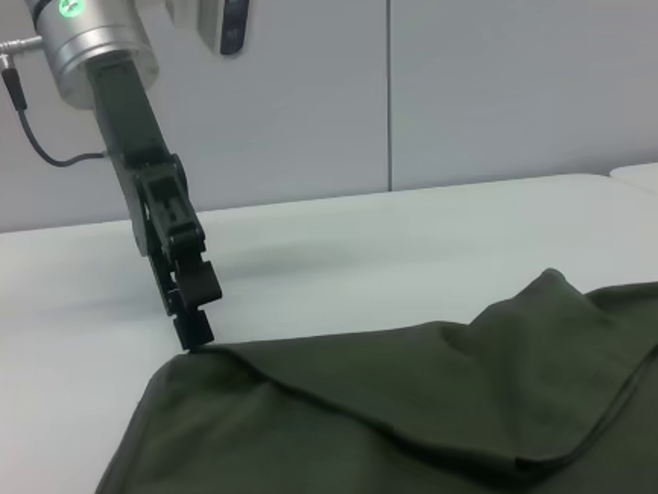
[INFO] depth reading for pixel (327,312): 57.4 centimeters
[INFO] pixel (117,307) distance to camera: 59.6 centimeters
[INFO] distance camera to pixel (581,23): 86.5 centimeters
